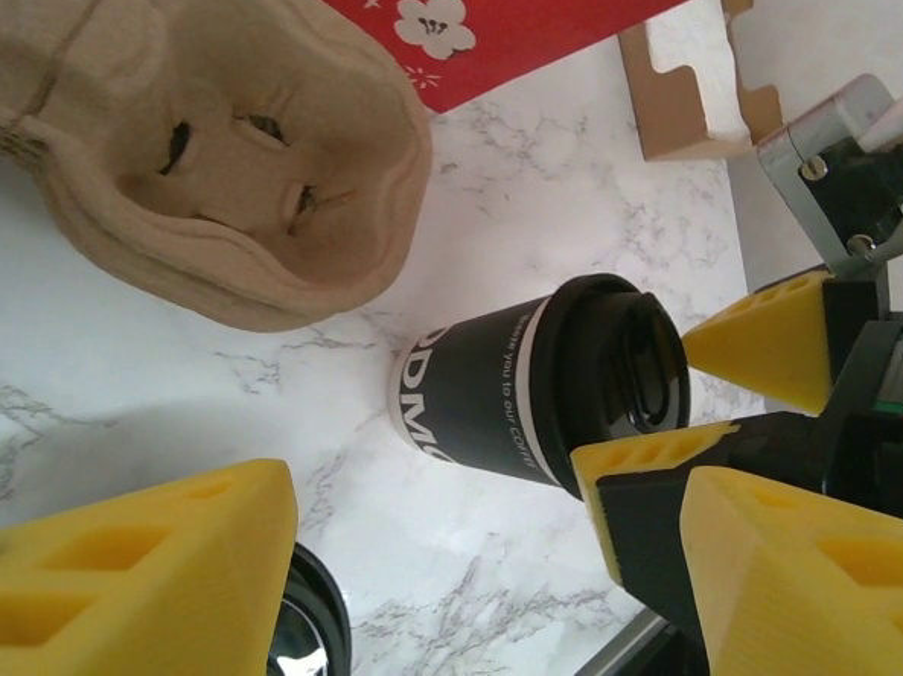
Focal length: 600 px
In the camera's view, would moving the gripper a little to the left bring it sideways nearer to the brown cup carrier located at [221, 139]?
a. yes
b. no
a. yes
When the gripper slides sideways to push the brown cup carrier located at [221, 139], which side of the gripper leads, left or right, from the camera's view?
a. right
b. left
b. left
